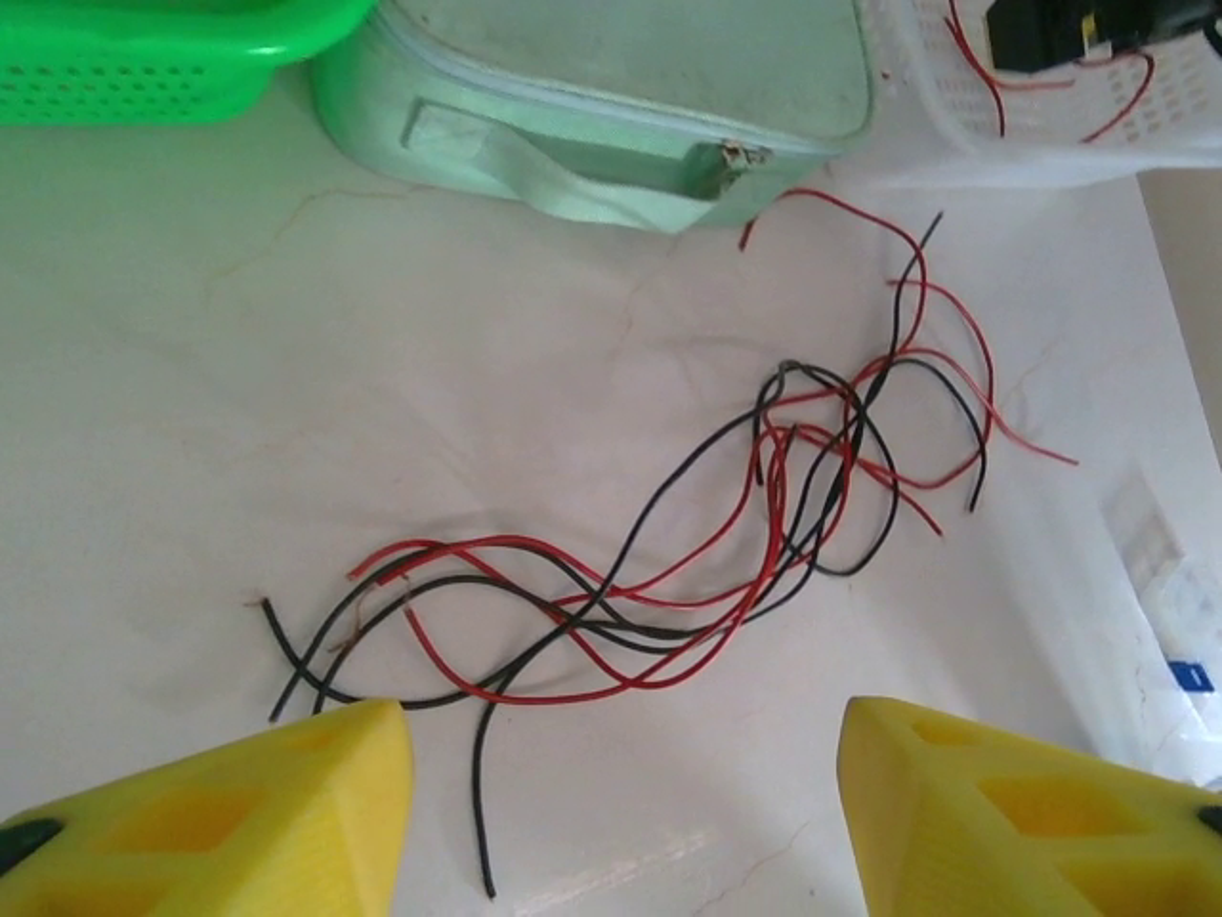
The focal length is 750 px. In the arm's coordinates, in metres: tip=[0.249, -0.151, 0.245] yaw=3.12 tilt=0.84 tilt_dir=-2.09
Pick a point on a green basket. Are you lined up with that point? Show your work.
Green basket: at (83, 62)
Going straight down, the gripper lands at: (344, 686)
Error right in the picture ~ -0.103 m
Error up in the picture ~ 0.185 m
Picture right, in the arm's axes = (cos(yaw), sin(yaw)) = (cos(3.12), sin(3.12)) = (-1.000, 0.022)
Picture up, in the arm's axes = (-sin(yaw), cos(yaw)) = (-0.022, -1.000)
Move = error right * picture right + error up * picture up = -0.103 * (-1.000, 0.022) + 0.185 * (-0.022, -1.000) = (0.099, -0.187) m
Goal = tip + move = (0.249, -0.151) + (0.099, -0.187) = (0.348, -0.338) m
Distance to move = sqrt(0.099**2 + (-0.187)**2) = 0.212 m
Lined up (within 0.02 m)? 0.212 >= 0.02, so no
